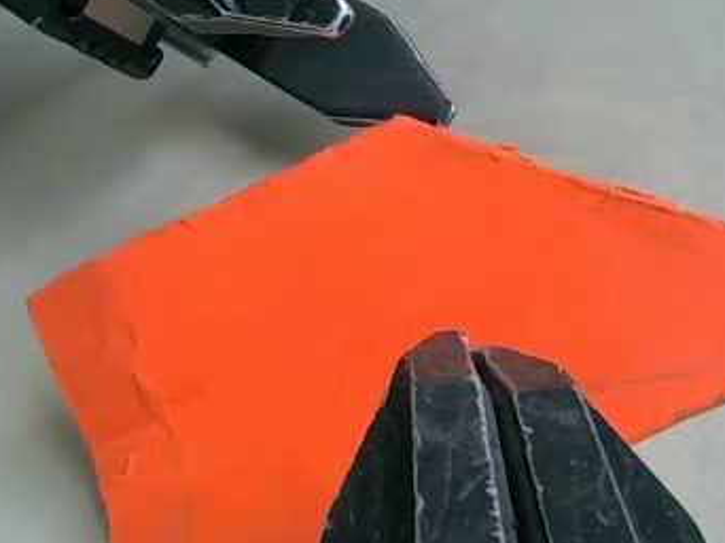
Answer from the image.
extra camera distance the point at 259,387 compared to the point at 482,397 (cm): 7
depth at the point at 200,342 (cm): 15
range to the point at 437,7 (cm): 22
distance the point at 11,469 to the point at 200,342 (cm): 5
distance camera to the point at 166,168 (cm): 22
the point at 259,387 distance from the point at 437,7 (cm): 12
